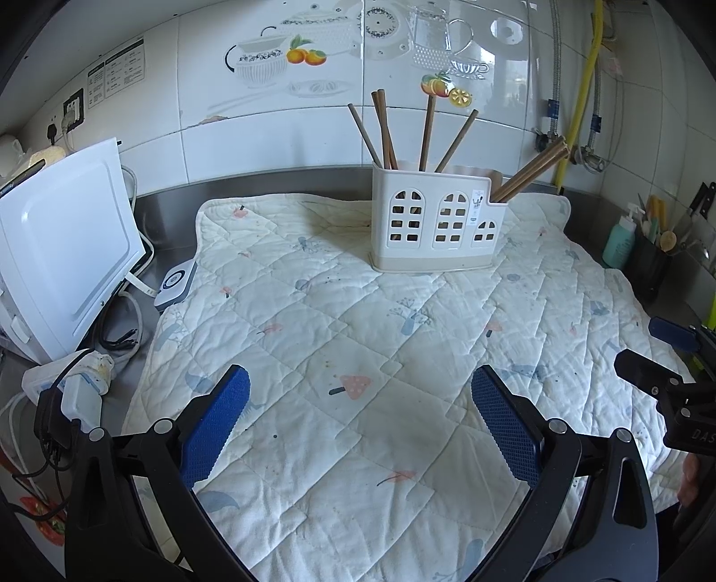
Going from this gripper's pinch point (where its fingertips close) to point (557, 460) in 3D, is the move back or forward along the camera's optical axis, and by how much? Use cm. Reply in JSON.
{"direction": "back", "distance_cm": 8.4}

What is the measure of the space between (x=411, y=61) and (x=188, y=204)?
0.482 m

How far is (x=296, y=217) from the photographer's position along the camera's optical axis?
459 mm

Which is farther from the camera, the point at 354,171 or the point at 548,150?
the point at 354,171

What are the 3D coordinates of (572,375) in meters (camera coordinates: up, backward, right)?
(-0.095, -0.228, 0.234)

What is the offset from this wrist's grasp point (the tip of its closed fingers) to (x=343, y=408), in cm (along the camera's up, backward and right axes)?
(-6.6, -8.7, -1.4)

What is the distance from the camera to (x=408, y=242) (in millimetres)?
360

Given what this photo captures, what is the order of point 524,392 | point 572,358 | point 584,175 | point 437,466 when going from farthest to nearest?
point 584,175, point 572,358, point 524,392, point 437,466

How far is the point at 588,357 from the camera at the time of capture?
0.244 metres

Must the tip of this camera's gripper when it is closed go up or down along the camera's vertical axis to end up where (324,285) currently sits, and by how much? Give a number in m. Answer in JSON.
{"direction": "up", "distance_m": 0.040}

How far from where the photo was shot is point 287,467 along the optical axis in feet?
0.564

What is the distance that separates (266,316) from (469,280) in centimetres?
27.5

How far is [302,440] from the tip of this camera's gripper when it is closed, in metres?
0.114

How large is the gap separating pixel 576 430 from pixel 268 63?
638 mm

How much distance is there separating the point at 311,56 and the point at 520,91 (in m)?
0.401

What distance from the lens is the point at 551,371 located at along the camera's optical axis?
0.782 feet

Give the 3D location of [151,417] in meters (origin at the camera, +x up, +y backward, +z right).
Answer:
(-0.121, -0.184, -0.198)

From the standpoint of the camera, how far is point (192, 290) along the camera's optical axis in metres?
0.335

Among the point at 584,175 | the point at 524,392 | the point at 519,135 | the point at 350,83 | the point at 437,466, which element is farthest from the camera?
the point at 584,175

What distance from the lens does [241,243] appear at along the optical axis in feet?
1.459

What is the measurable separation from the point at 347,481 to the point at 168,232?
54.8 centimetres

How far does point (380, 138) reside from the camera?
42.9 centimetres

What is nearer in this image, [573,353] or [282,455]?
[282,455]

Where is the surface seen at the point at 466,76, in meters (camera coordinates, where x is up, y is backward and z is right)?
(0.385, -0.360, 0.191)

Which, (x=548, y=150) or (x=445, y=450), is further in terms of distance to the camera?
(x=548, y=150)

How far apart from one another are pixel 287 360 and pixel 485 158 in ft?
1.648

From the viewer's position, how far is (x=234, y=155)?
0.413 m
